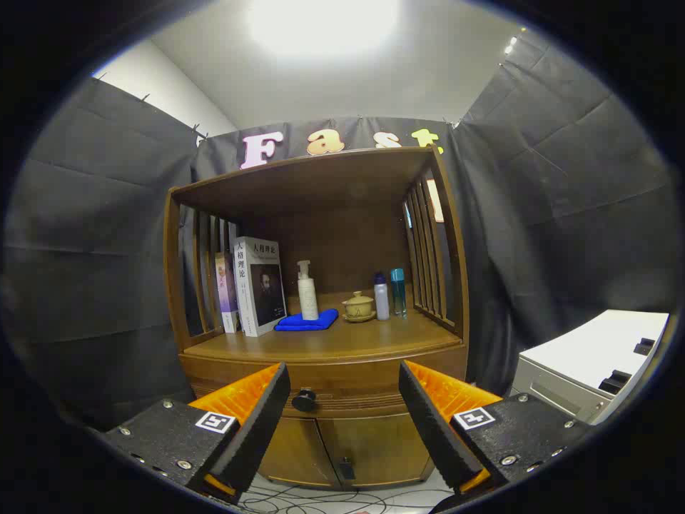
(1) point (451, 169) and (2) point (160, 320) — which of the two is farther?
(1) point (451, 169)

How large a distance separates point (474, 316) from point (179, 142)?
2247 mm

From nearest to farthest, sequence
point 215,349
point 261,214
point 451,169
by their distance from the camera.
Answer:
point 215,349 < point 261,214 < point 451,169

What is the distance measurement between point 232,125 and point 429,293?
3321mm

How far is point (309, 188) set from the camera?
52.6 cm

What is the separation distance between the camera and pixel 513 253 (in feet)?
3.109

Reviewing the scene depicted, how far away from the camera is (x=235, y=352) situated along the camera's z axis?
1.264 ft

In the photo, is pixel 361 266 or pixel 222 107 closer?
pixel 361 266

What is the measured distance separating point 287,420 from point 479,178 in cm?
153.9

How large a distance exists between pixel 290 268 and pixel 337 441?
22.56 inches

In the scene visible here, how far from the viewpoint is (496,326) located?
3.342 ft

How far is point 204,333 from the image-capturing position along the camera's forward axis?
0.460 metres

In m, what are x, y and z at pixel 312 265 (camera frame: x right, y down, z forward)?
(-0.092, 0.031, 0.722)

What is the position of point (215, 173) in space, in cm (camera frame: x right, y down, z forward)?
(-82.6, -63.6, 128.4)

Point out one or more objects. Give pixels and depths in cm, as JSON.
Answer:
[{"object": "countertop stand books", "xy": [255, 285], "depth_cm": 53.6}, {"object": "lidded cup", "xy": [359, 305], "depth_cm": 56.9}, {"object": "dark round knob", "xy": [305, 400], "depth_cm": 29.3}, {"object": "blue cloth", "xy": [302, 325], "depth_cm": 54.5}, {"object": "drawer", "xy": [348, 382], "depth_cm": 32.7}, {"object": "pump bottle", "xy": [306, 291], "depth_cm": 60.8}]

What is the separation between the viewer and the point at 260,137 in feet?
4.573

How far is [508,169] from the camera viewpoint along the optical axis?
0.928 metres

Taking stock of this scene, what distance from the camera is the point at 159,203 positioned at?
910 millimetres
